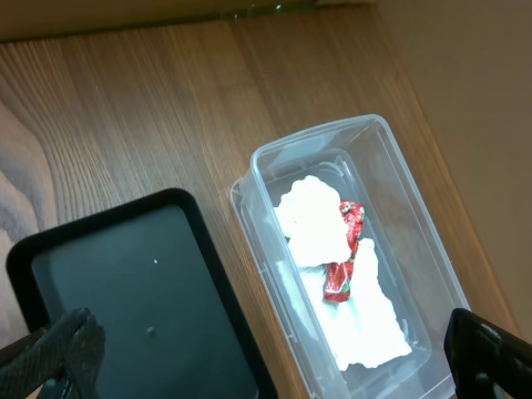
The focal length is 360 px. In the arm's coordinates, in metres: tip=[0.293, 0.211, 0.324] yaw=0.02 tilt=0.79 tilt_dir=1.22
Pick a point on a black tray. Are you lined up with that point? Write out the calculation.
Black tray: at (126, 264)
Where the gripper would land if it went straight down: (171, 304)
Offset right in the picture: about -0.051 m
Offset up in the picture: about 0.042 m
Picture right, in the arm's axes = (cos(yaw), sin(yaw)) = (cos(0.02), sin(0.02)) = (1.000, 0.020)
Picture up, in the arm's axes = (-sin(yaw), cos(yaw)) = (-0.020, 1.000)
Move = offset right * picture right + offset up * picture up = -0.051 * (1.000, 0.020) + 0.042 * (-0.020, 1.000) = (-0.052, 0.041) m
New position = tip + move = (0.293, 0.211) + (-0.052, 0.041) = (0.241, 0.252) m
Distance to move = sqrt((-0.052)^2 + 0.041^2) = 0.066 m
Lined up (within 0.02 m)? 0.066 >= 0.02, so no
